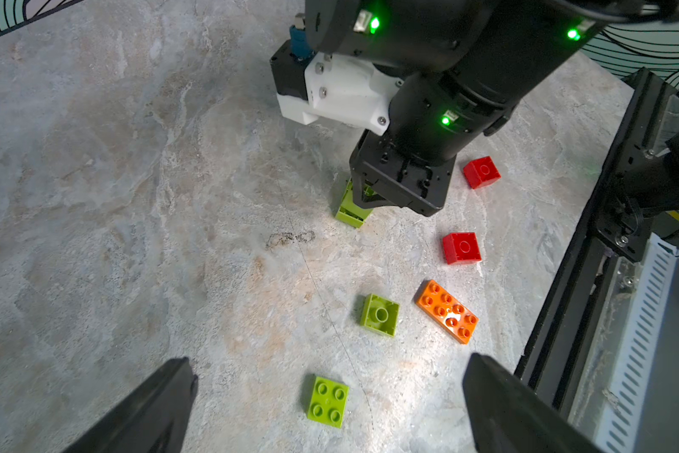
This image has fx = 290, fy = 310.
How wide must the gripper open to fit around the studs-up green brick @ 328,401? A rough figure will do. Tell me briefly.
3 cm
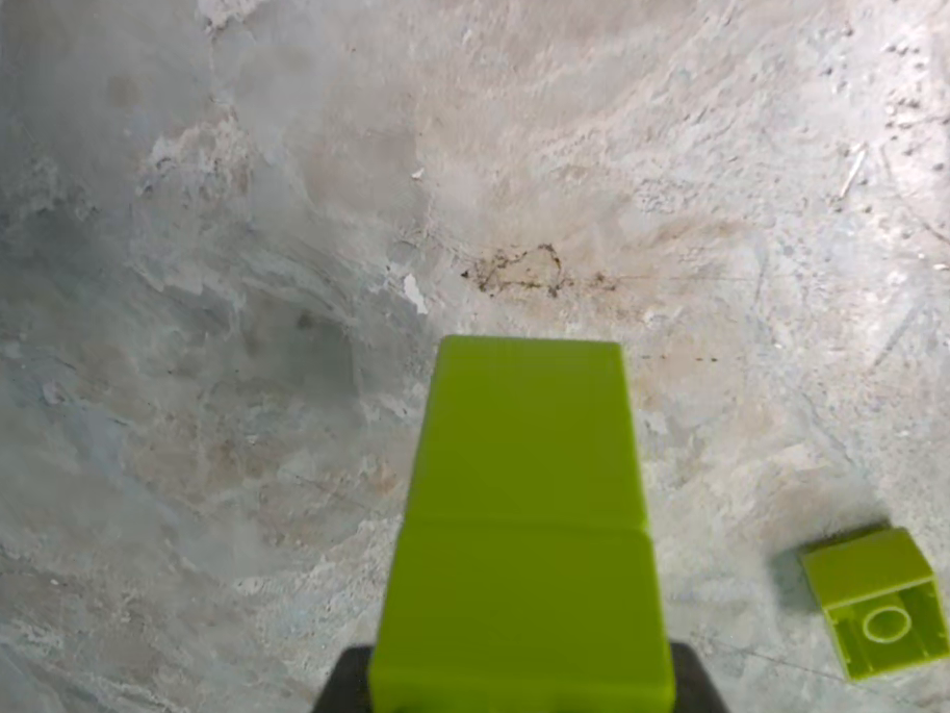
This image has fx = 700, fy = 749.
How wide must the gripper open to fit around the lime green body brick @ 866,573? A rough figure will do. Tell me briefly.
3 cm
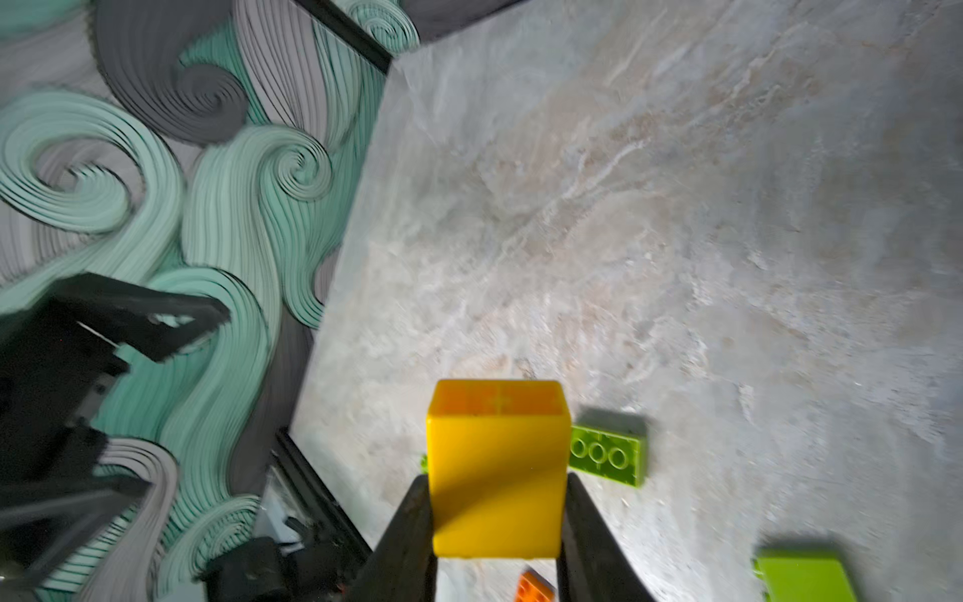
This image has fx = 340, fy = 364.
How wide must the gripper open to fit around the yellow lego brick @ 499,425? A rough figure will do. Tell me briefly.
3 cm
